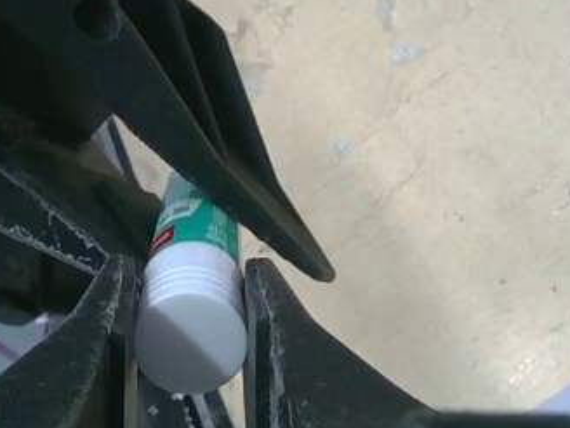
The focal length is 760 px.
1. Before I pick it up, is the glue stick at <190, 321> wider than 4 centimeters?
No.
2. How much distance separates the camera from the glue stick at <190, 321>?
About 13 centimeters.
